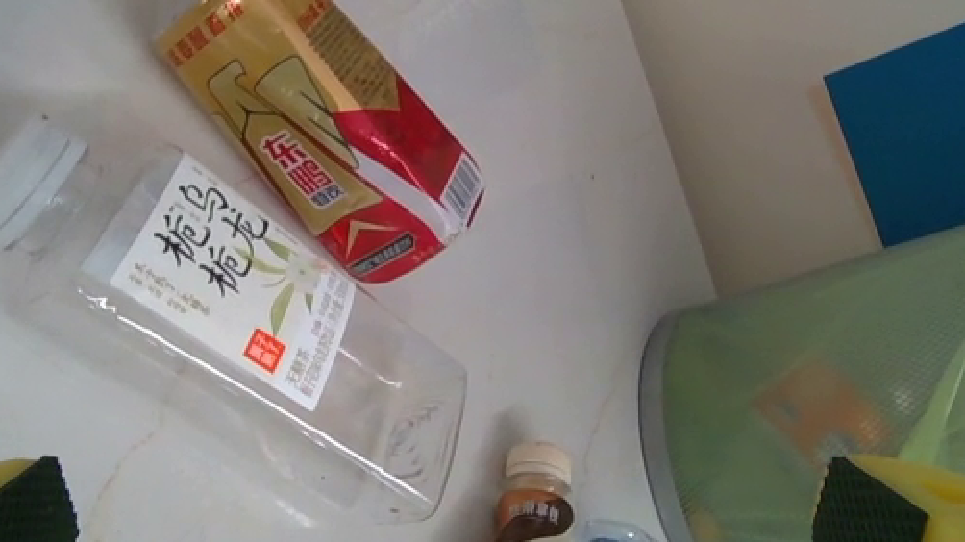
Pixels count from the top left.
If I slice the image with a vertical cut through the gripper, which piece, left or right, would not contain the gold-and-red bottle @ (320, 137)?

right

If the gripper moved sideways into the gold-and-red bottle @ (320, 137), which side of the gripper, right or left, would lead into the contact, as the camera sees it?

left

